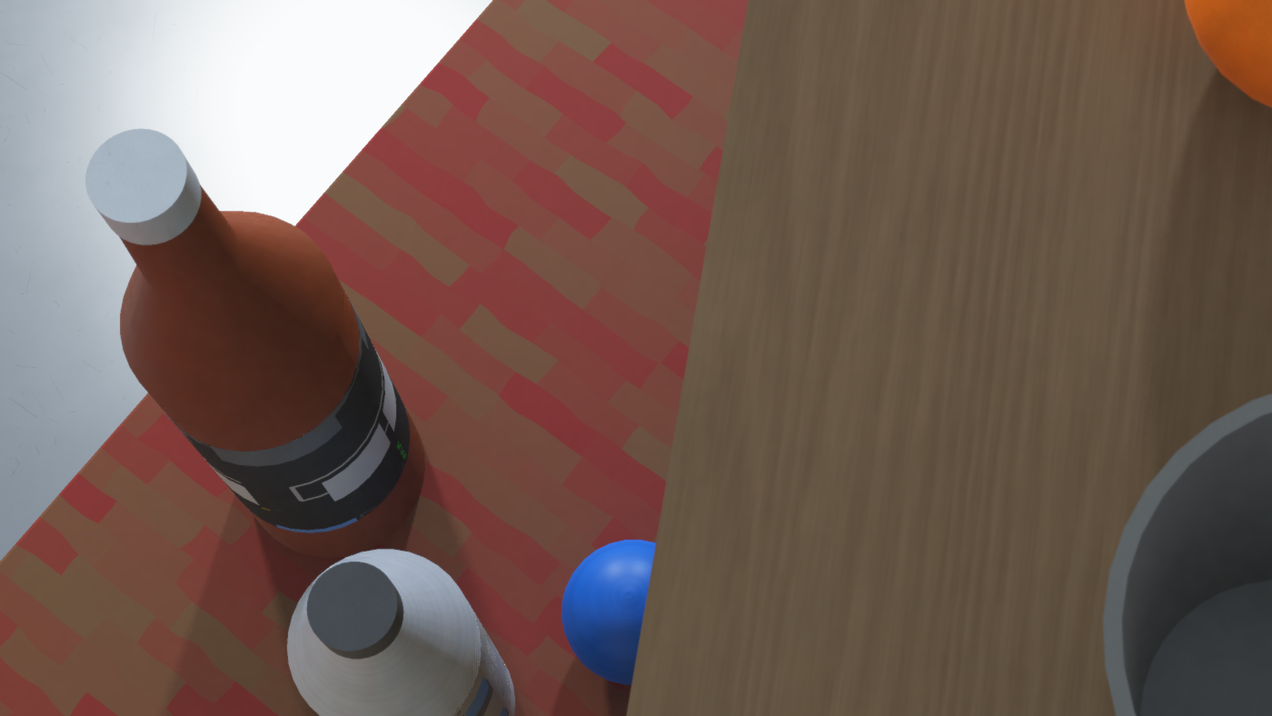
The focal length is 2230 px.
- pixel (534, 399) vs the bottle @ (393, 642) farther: Pixel (534, 399)
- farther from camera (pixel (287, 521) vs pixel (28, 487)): Pixel (28, 487)
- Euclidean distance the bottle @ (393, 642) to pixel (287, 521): 13.8 cm
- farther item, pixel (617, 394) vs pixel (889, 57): Pixel (617, 394)
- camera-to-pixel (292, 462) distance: 79.8 cm
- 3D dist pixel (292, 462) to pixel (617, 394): 18.1 cm
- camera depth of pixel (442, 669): 76.7 cm
